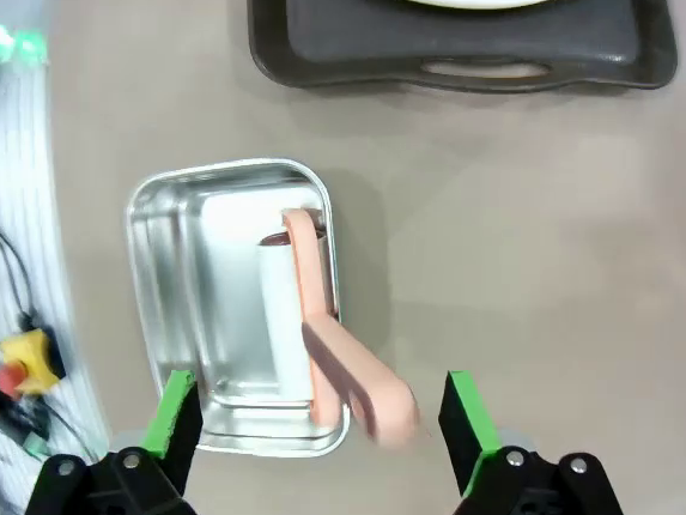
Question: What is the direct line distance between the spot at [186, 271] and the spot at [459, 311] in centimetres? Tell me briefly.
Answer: Approximately 19.5 cm.

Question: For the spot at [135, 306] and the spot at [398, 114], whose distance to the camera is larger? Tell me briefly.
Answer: Farther: the spot at [135, 306]

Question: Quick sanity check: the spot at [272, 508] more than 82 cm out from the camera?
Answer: No.

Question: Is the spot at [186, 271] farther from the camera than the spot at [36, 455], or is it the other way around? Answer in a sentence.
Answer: The spot at [36, 455] is deeper.

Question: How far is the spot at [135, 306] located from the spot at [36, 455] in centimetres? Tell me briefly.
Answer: Roughly 45.8 cm in a straight line.

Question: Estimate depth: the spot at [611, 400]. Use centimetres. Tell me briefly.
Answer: 28.2 cm.

